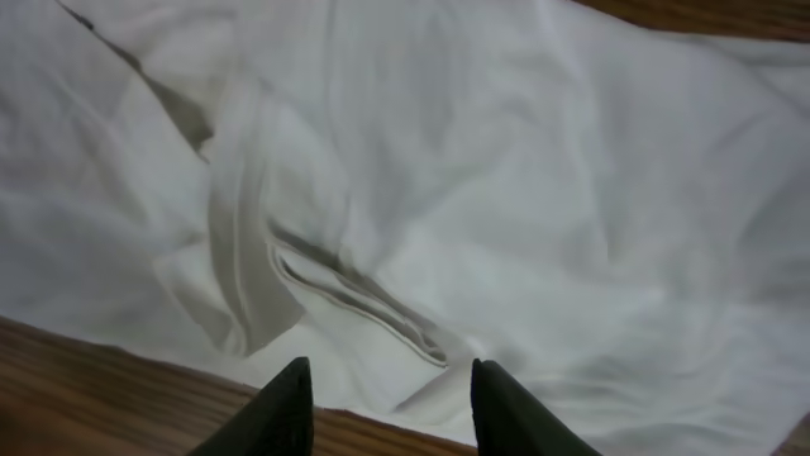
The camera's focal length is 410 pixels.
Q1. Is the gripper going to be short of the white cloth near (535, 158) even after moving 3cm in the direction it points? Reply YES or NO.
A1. YES.

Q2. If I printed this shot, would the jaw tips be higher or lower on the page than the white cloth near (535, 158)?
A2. Lower.

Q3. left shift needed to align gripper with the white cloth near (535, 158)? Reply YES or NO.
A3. NO.

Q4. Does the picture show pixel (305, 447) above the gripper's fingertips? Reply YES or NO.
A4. NO.

